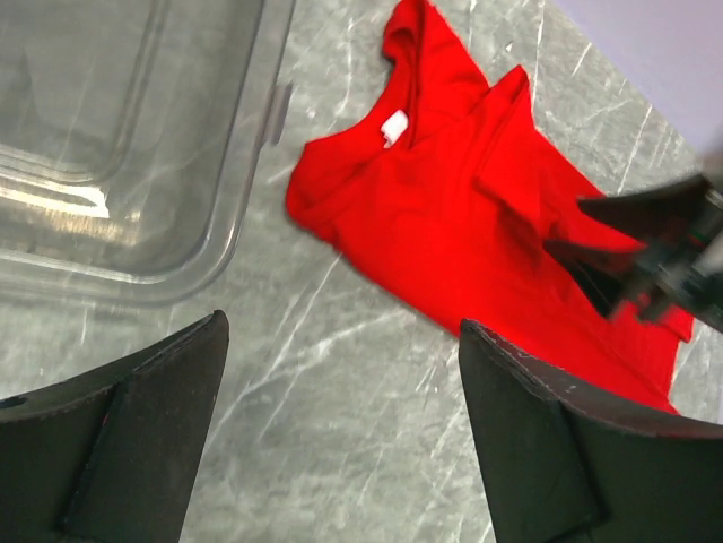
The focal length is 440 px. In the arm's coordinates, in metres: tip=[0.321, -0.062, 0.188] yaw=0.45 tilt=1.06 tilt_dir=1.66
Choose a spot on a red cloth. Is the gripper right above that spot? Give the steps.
Red cloth: at (443, 215)
Where the gripper would land: (212, 316)
Offset right in the image ≈ 0.191 m
Offset up in the image ≈ 0.089 m
Image right, in the arm's axes = (cos(yaw), sin(yaw)) = (cos(0.45), sin(0.45)) = (0.900, 0.435)
Image up, in the arm's axes = (-sin(yaw), cos(yaw)) = (-0.435, 0.900)
Move = offset right × image right + offset up × image up = 0.191 × (0.900, 0.435) + 0.089 × (-0.435, 0.900) = (0.133, 0.163) m
Goal = tip + move = (0.321, -0.062) + (0.133, 0.163) = (0.454, 0.101) m
Distance to move = √(0.133² + 0.163²) = 0.210 m
Lined up (within 0.02 m)? 0.210 ≥ 0.02, so no
